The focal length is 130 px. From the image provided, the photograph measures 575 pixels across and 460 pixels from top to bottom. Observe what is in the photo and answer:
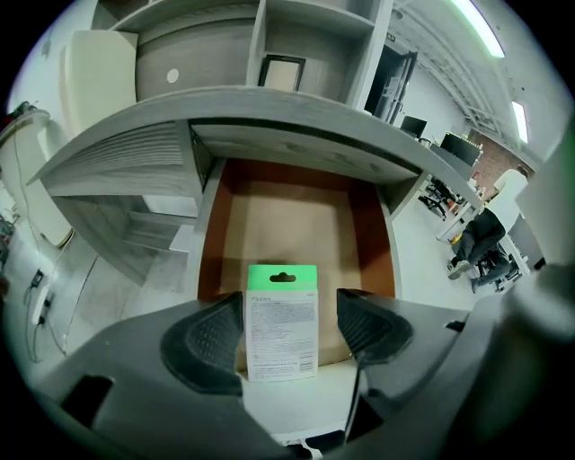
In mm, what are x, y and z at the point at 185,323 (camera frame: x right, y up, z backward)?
(-40, -36, -38)

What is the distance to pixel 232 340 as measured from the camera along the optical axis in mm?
65

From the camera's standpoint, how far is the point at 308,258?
17.1 cm

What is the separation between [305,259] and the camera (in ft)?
0.559

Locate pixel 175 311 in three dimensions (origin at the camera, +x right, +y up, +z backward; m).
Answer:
(-0.050, -0.036, -0.044)

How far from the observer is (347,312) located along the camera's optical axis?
0.239 feet

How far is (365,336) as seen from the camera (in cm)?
5.3

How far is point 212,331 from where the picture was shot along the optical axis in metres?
0.049

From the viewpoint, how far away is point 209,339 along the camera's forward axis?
0.151 feet

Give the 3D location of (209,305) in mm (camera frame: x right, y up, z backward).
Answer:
(-40, -38, -58)

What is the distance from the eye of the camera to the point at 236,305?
0.253ft

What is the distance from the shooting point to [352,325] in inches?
2.58
